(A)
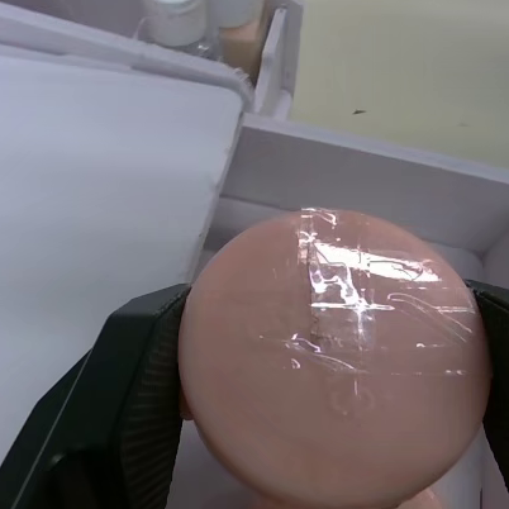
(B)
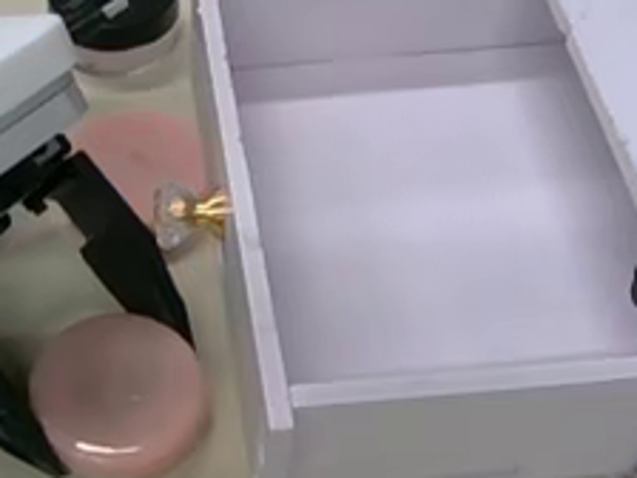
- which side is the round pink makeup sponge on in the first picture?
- right
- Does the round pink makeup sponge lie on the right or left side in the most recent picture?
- left
